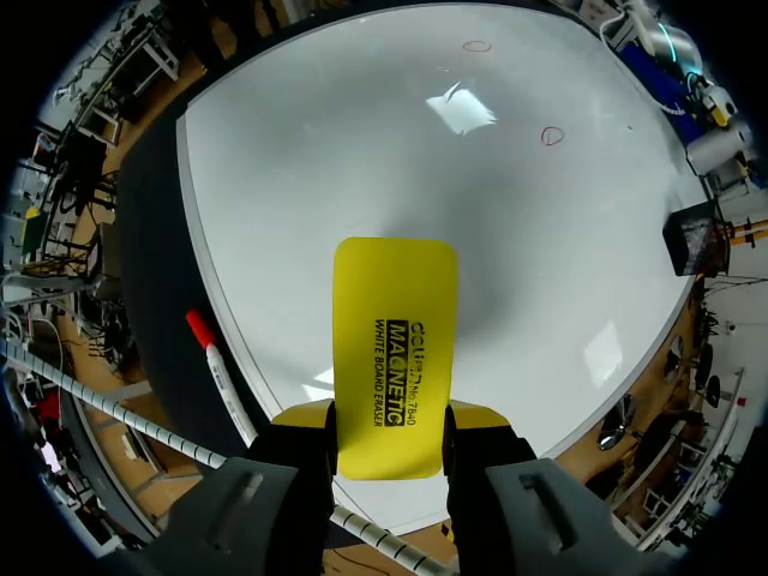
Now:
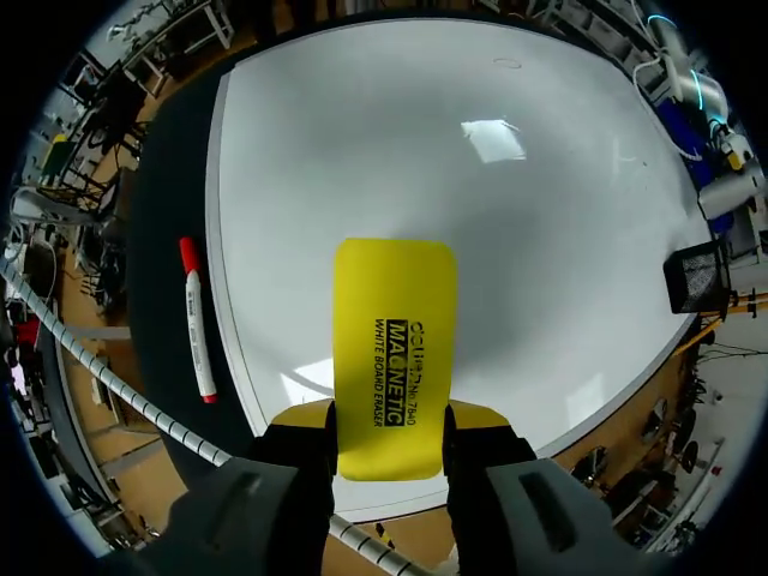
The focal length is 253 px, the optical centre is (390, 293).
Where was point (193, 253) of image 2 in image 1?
[192, 294]
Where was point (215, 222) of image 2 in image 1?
[205, 254]
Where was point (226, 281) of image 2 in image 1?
[230, 309]
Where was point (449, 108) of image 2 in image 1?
[413, 89]
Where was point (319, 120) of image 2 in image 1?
[283, 129]
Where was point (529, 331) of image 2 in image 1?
[530, 300]
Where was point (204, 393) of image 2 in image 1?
[235, 418]
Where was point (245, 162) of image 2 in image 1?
[219, 188]
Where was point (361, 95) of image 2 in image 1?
[320, 93]
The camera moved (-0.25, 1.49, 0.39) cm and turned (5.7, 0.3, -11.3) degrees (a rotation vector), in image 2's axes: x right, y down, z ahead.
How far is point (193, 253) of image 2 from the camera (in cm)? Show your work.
In image 1: (192, 294)
Lens distortion: too large to triangulate
Depth ≈ 17.7 cm
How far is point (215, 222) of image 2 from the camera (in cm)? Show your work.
In image 1: (205, 254)
Lens distortion: too large to triangulate
Depth ≈ 18.0 cm
